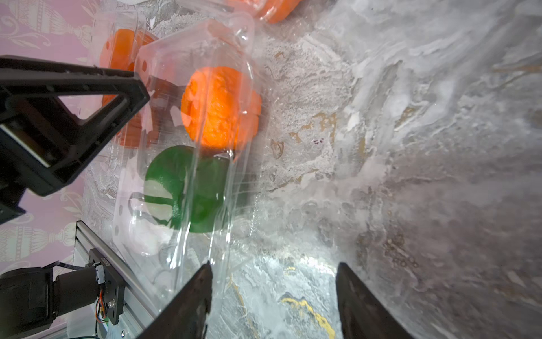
<question>Which side should I shove the green fruit at pixel (168, 172) from, left or right, so it slides out of the frame across the closer side edge?</question>
<answer>right</answer>
<question>After applying np.flipud to the image, which would appear higher, the green fruit at pixel (168, 172) or the lumpy orange fruit at pixel (215, 92)?</question>
<answer>the green fruit</answer>
